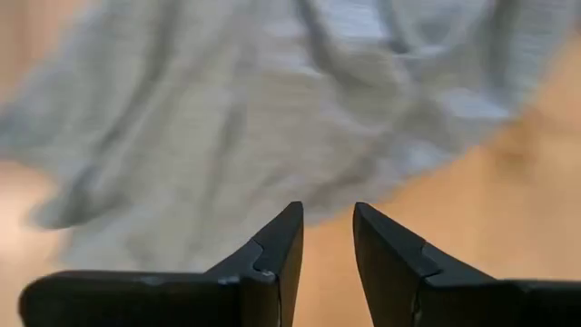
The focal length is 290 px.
Q: Distance of the point at (465, 51) from the lens? No need to be exact.
A: approximately 16 centimetres
Q: How far from the point at (37, 145) is the point at (166, 159)? No need to be exact.
A: approximately 14 centimetres
Q: Check whether the distance from the camera to the point at (148, 218) is below 9 centimetres.
A: no
Q: Please tell me the depth of the point at (37, 145) as seen from the camera. No need to be exact.
A: approximately 25 centimetres
Q: Is it the point at (528, 52) or the point at (166, 159) that's farther from the camera?
A: the point at (166, 159)
